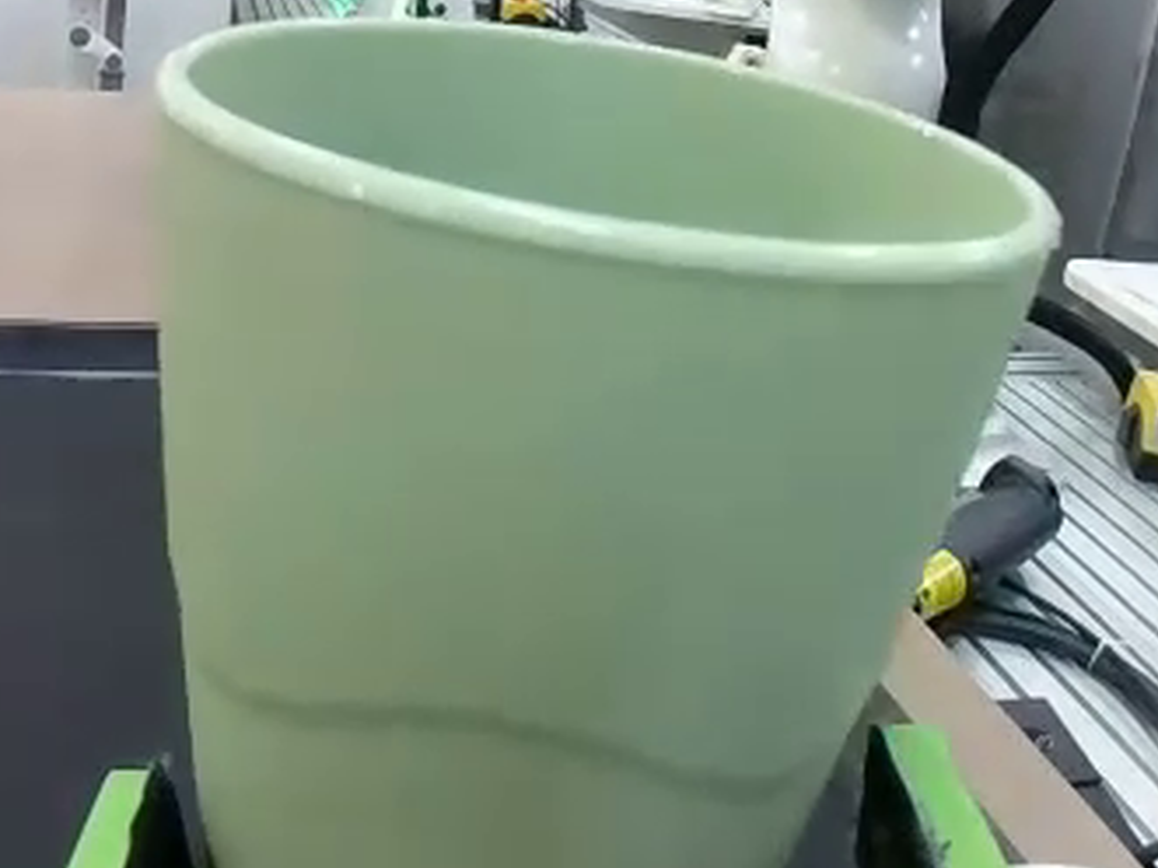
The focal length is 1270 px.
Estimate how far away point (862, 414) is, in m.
0.091
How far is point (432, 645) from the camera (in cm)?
9.5
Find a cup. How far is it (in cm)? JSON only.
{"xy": [585, 351], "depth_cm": 8.2}
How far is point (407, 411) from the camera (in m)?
0.086
